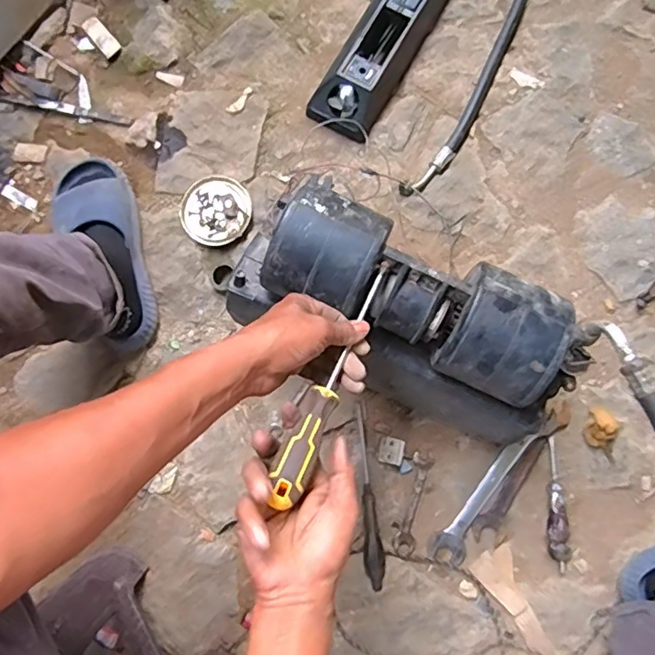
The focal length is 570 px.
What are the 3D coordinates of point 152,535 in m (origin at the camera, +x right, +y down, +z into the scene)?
(-0.237, 0.280, 0.771)

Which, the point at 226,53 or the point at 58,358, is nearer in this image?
the point at 58,358

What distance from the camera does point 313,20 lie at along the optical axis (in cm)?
92.3

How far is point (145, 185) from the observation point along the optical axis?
870mm

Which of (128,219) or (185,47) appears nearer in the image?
(128,219)

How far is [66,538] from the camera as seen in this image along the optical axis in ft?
1.151

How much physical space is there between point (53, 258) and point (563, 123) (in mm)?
774

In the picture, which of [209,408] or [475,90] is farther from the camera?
[475,90]

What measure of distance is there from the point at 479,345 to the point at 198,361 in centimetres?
27.8

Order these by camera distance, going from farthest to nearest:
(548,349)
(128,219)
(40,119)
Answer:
(40,119) > (128,219) > (548,349)

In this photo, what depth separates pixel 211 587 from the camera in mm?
759

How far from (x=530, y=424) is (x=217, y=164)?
0.579m

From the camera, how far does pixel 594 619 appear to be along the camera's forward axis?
79.1 cm

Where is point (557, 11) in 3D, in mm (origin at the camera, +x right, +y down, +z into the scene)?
(383, -527, 939)

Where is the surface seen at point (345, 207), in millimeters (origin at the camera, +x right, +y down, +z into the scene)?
(19, -124, 582)

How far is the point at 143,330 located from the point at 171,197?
0.709ft

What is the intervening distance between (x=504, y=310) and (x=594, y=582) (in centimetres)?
48.5

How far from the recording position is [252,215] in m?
0.846

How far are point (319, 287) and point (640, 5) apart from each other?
2.678ft

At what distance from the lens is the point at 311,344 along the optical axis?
1.564 ft

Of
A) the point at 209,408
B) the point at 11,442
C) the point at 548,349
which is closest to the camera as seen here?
the point at 11,442

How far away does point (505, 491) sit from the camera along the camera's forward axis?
31.79 inches

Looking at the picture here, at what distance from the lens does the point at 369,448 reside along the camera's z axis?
81.4cm
